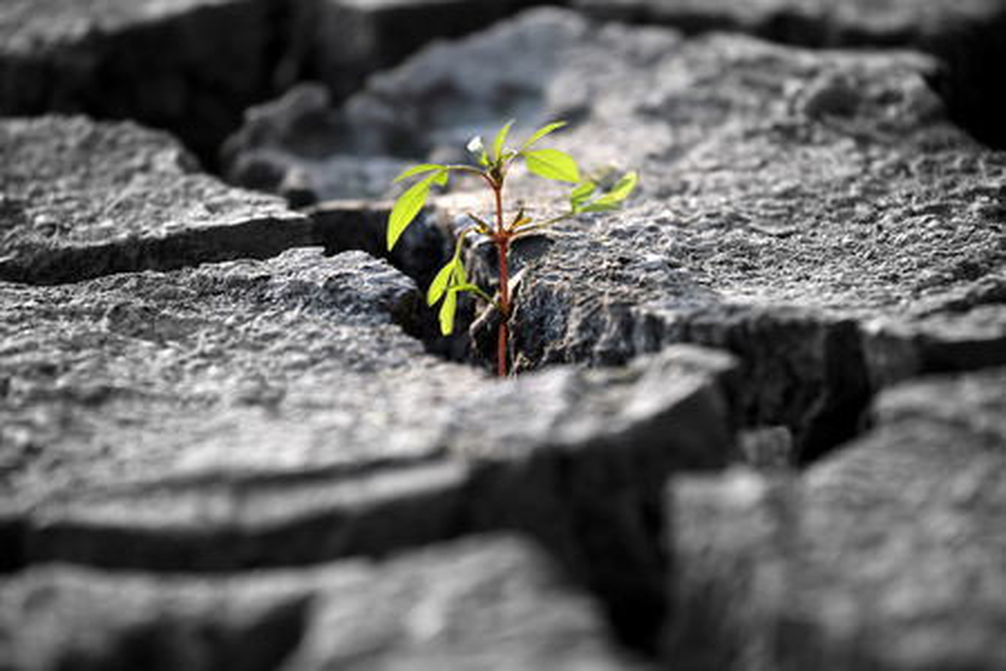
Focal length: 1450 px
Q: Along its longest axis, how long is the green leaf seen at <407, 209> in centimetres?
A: 2.8 centimetres
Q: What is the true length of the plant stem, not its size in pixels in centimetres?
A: 6.0 centimetres
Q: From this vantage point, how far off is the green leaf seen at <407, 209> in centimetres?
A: 44.3 centimetres
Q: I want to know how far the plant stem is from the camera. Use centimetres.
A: 44.7 centimetres
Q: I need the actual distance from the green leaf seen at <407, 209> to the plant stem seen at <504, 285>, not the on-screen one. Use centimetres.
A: 3.8 centimetres
